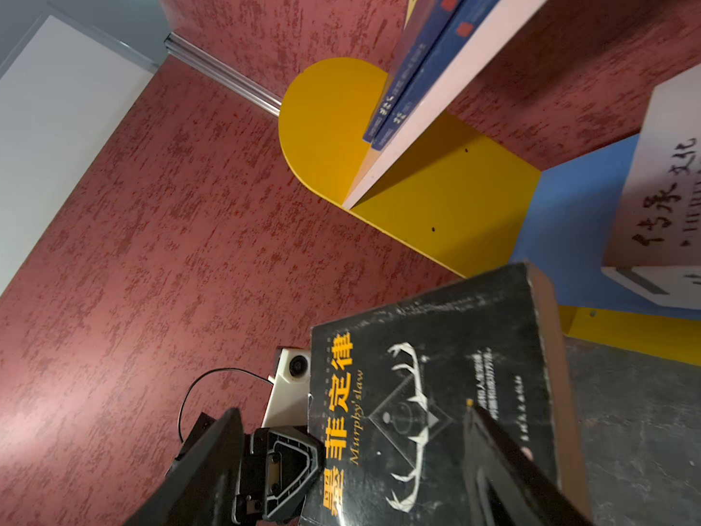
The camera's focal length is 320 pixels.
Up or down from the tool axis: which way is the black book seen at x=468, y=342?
down
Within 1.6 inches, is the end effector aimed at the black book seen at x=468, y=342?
nope
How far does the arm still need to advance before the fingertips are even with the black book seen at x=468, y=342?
0.078 metres
